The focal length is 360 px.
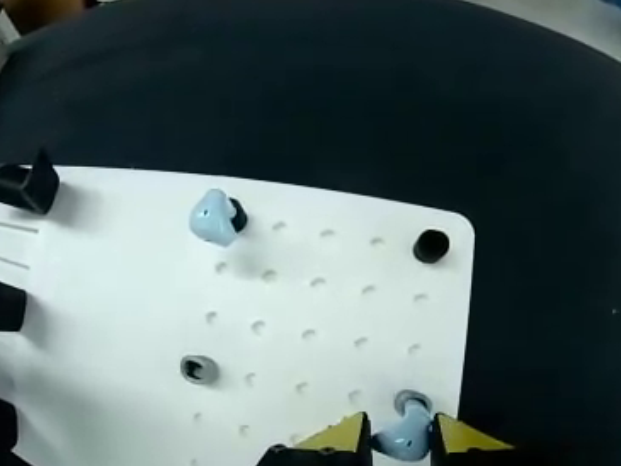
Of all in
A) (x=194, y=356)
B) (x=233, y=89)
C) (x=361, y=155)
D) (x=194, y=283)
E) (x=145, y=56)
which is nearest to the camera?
(x=194, y=356)

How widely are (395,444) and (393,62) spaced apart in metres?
0.188

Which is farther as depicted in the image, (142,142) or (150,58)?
(150,58)

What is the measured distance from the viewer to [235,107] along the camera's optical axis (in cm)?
17.9

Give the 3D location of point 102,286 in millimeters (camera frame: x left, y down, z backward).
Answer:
(97, 20, -144)

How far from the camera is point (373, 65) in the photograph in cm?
18.5

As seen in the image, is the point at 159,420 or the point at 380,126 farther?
the point at 380,126

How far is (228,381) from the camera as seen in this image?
0.416ft

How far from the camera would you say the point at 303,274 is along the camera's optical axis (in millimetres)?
138

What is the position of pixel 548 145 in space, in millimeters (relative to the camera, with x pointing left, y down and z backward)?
(-127, -53, -162)

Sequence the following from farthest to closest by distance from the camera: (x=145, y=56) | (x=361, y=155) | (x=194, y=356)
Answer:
1. (x=145, y=56)
2. (x=361, y=155)
3. (x=194, y=356)

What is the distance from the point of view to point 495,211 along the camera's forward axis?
0.150 metres

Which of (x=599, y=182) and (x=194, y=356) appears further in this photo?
(x=599, y=182)

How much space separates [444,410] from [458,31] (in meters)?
0.222

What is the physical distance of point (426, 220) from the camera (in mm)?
143

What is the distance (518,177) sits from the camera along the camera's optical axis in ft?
0.512

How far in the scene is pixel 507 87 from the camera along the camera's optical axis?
177 millimetres

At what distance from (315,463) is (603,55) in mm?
330

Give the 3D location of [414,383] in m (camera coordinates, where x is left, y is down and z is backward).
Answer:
(-0.037, 0.056, -0.121)

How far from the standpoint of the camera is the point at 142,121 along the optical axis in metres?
0.183

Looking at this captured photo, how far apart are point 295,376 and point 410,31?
20.4cm

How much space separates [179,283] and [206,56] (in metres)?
0.139

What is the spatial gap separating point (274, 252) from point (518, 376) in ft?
0.378
